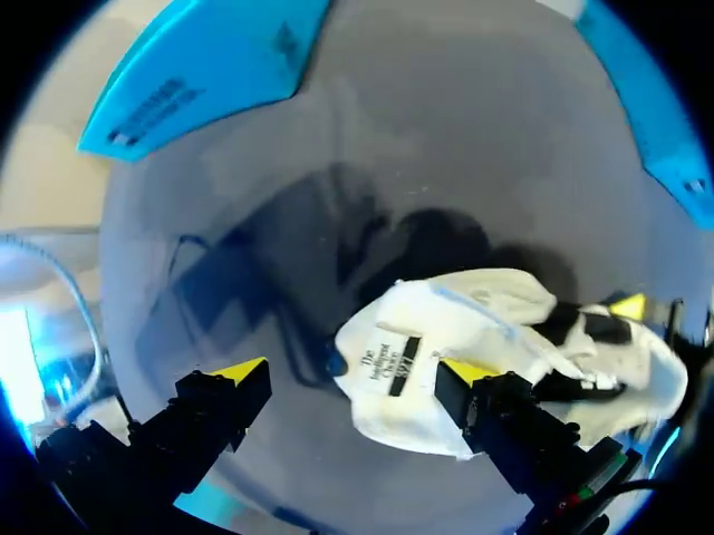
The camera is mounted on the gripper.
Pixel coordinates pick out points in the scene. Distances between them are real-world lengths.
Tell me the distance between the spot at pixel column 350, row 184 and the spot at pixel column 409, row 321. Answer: 10.7 centimeters
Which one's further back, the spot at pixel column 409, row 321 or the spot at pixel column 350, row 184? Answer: the spot at pixel column 350, row 184
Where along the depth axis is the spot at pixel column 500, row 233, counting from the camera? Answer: 14.5 centimeters
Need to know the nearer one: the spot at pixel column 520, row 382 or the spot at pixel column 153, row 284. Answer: the spot at pixel column 520, row 382
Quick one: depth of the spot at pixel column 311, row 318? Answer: 18.2 centimeters
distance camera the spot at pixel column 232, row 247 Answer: 19.5 centimeters
